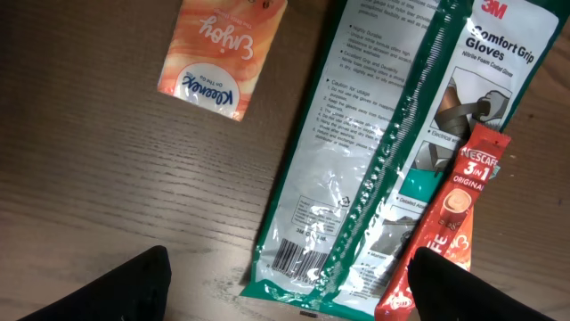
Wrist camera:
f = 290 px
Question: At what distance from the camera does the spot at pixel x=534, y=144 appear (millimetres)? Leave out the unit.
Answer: 246

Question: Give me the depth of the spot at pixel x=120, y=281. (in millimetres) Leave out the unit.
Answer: 73

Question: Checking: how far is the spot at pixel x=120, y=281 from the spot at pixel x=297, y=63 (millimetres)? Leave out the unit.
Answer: 164

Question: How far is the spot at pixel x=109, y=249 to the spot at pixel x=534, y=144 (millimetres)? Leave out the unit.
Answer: 356

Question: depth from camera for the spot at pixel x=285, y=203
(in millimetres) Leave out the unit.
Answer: 206

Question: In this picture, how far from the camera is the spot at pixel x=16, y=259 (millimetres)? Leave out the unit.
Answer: 204

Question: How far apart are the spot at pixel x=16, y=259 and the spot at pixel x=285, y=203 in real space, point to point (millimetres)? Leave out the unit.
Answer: 196

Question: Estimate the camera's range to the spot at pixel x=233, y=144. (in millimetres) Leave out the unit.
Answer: 205

